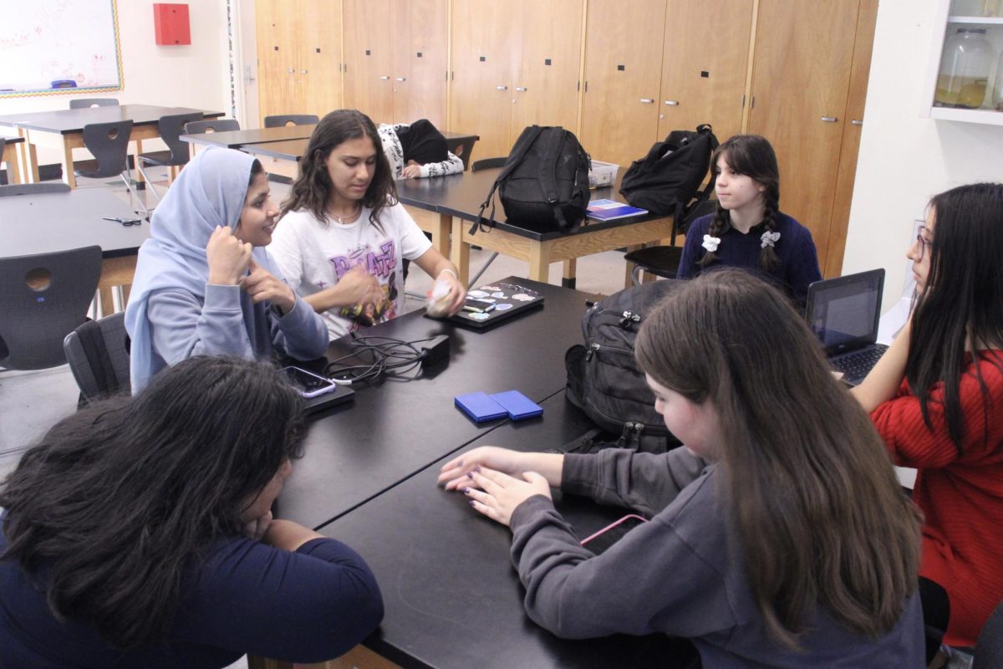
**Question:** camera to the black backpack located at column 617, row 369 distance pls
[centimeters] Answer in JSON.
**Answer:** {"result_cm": 231.8}

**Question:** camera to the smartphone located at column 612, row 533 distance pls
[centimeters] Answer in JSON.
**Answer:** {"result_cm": 203.8}

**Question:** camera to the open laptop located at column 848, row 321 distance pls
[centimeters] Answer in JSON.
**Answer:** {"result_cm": 284.0}

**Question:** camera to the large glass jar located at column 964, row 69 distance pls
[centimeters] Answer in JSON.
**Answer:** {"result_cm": 382.1}

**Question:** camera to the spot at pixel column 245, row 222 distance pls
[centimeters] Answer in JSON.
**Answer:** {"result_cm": 258.8}

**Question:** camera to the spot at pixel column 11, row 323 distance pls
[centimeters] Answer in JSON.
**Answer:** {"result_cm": 333.9}

